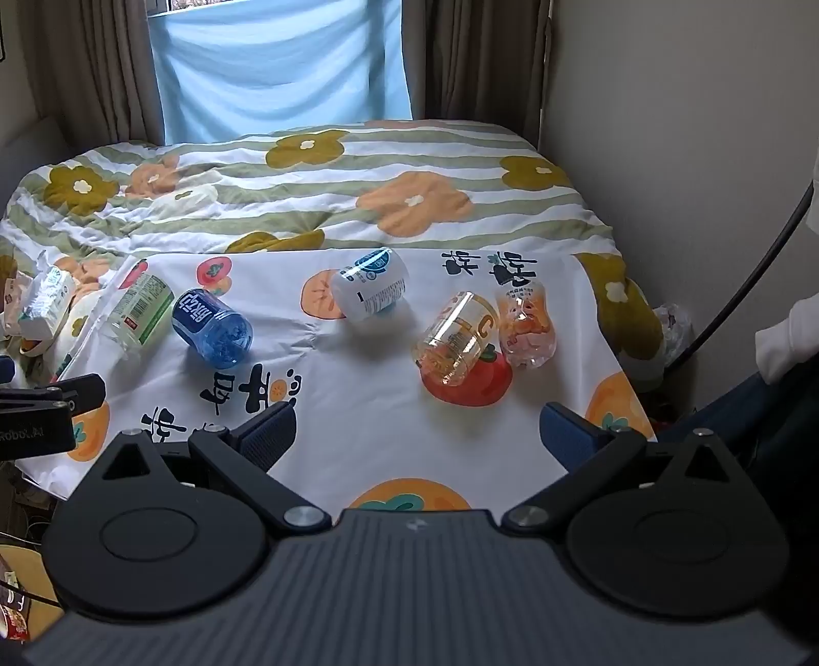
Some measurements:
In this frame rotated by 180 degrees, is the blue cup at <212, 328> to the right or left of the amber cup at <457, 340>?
right

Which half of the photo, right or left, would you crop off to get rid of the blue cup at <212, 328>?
left

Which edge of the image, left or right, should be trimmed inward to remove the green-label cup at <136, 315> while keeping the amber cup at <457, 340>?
left

